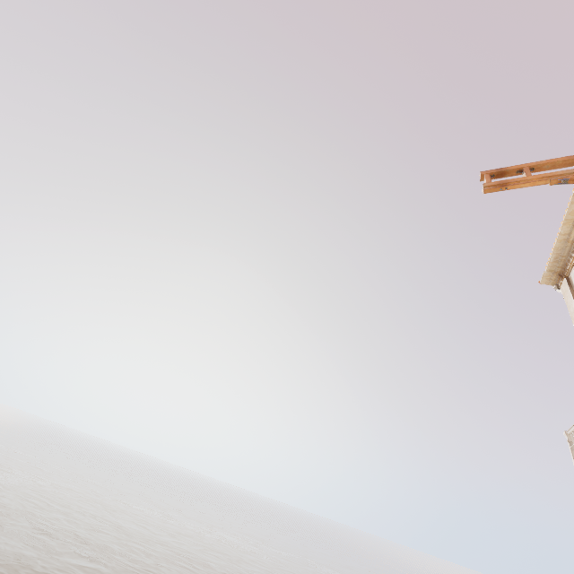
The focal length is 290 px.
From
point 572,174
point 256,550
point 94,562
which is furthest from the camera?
point 256,550

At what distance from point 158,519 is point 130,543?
92.6ft

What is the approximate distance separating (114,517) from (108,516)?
121 centimetres

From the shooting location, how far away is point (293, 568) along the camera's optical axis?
66.0 meters

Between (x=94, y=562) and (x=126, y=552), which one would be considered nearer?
(x=94, y=562)

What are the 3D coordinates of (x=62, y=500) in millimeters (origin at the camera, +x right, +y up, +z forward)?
(-43104, -40867, 55062)

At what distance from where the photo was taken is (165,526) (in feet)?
208

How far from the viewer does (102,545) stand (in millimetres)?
39219

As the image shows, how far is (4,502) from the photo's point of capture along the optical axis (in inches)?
1673

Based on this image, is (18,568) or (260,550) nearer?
(18,568)

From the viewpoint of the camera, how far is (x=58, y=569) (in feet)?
94.6

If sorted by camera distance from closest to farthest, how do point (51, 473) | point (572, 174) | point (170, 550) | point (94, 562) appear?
point (572, 174)
point (94, 562)
point (170, 550)
point (51, 473)

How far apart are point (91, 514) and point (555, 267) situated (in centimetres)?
7493

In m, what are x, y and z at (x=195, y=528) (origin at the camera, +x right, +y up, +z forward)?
(-22.84, -60.06, 71.31)

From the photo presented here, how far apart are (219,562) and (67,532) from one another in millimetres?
25585

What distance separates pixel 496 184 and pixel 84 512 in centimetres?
7513

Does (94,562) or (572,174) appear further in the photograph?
(94,562)

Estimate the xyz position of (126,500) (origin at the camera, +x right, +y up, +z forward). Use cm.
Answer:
(-4253, -5683, 7625)

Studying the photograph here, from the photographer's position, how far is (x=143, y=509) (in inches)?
2852

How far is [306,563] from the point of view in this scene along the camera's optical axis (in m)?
76.4

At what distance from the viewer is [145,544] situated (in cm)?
4591

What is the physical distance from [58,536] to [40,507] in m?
14.2

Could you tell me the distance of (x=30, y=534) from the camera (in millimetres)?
34844
